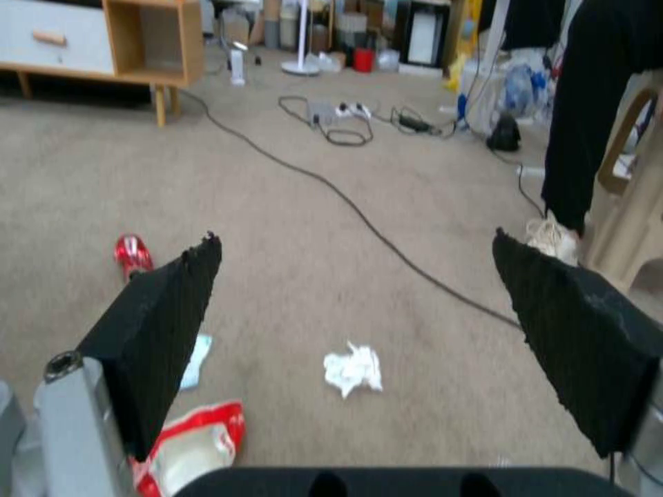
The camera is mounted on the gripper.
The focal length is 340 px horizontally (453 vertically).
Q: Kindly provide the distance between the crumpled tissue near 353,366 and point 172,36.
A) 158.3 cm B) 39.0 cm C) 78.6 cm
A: A
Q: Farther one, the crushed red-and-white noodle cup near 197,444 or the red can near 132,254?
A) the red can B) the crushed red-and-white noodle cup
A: A
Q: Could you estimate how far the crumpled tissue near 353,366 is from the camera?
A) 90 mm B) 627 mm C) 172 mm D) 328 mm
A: B
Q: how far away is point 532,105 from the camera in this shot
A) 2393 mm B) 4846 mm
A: A
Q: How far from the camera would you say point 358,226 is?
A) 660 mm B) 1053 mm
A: B
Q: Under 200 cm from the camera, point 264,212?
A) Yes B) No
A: A
